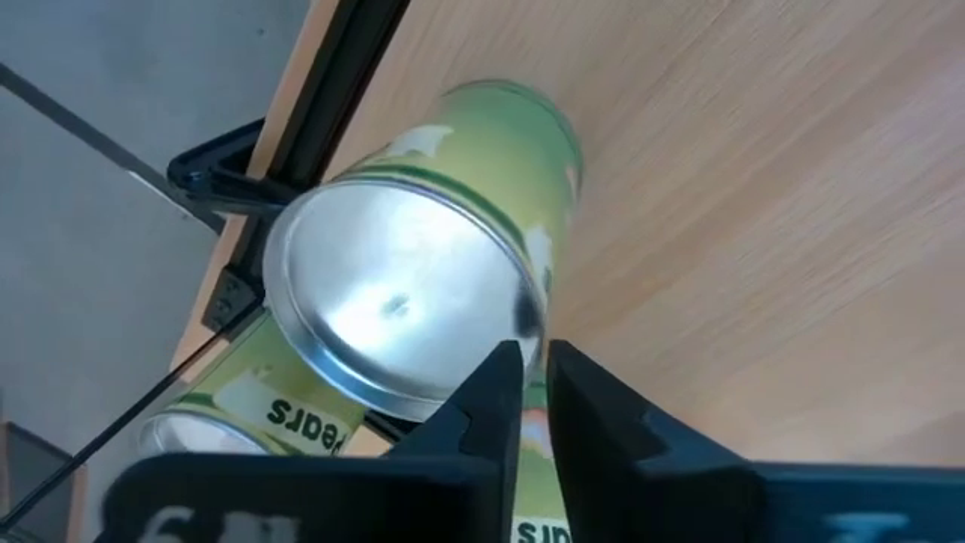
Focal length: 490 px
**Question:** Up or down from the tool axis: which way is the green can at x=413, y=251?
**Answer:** up

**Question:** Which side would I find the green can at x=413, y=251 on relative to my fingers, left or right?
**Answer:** left

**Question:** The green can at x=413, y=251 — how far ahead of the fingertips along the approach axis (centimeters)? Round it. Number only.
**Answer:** 1

